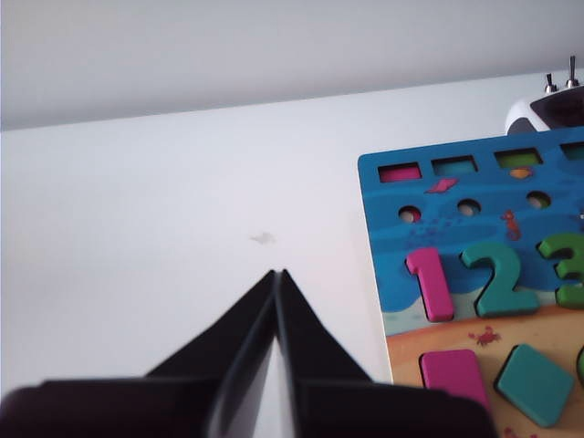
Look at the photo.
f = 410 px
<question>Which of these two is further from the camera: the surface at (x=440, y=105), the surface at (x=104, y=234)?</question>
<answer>The surface at (x=440, y=105)</answer>
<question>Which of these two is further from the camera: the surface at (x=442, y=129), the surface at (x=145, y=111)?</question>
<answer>The surface at (x=145, y=111)</answer>
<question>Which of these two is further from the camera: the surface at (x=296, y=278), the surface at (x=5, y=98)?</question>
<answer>The surface at (x=5, y=98)</answer>
